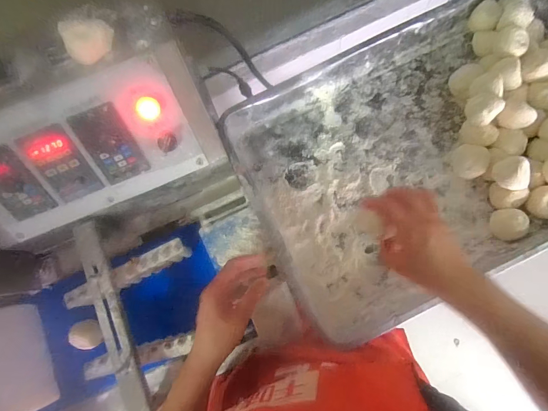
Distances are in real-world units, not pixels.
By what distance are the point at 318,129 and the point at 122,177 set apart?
1.037 ft

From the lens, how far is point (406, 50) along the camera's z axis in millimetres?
565

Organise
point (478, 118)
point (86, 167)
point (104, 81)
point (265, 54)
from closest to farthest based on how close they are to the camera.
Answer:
point (104, 81) < point (86, 167) < point (478, 118) < point (265, 54)

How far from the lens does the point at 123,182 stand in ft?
1.561

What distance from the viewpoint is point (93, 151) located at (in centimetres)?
44.0

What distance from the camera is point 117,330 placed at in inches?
18.74

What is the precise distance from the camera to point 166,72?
41.6 centimetres

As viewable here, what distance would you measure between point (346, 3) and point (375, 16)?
0.128m

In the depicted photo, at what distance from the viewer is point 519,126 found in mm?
506

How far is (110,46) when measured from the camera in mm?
396

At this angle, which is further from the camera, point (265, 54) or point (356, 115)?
point (265, 54)

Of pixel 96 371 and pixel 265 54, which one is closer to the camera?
pixel 96 371

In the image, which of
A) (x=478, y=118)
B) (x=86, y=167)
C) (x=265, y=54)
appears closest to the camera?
(x=86, y=167)

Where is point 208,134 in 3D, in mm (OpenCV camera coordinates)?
(-93, -102, 479)

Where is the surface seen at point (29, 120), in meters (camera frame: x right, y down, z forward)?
(-0.302, -0.105, 0.416)

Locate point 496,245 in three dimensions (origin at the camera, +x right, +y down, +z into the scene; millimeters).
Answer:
(333, 59, 504)

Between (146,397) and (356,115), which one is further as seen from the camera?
(356,115)

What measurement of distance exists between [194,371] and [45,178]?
31.6 centimetres

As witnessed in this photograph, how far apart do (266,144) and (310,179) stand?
95mm

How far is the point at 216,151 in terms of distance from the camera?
496 millimetres

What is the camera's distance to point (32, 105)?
16.14 inches

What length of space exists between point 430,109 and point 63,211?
589 mm

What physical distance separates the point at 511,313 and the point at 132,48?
50.8 cm
